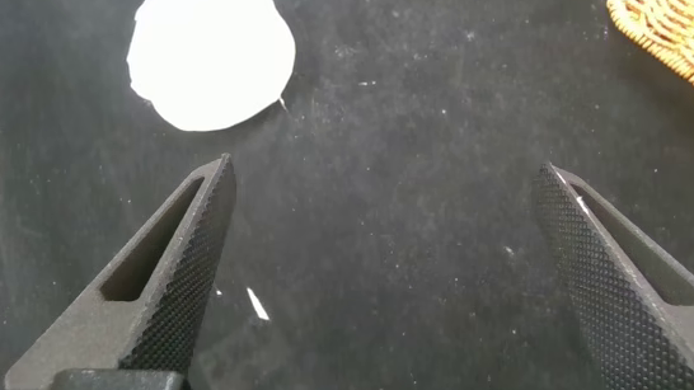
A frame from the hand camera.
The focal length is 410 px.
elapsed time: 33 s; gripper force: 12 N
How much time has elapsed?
33 seconds have elapsed.

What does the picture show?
Two dark, textured gripper fingers are open over a dark, speckled surface, with a roundish white object at the upper left and part of a yellow-orange woven item at the upper right.

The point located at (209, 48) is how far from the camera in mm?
It's roughly 289 mm from the lens.

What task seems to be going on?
Unclear; perhaps reaching for an object

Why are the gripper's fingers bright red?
They aren't red; they're dark grey or black.

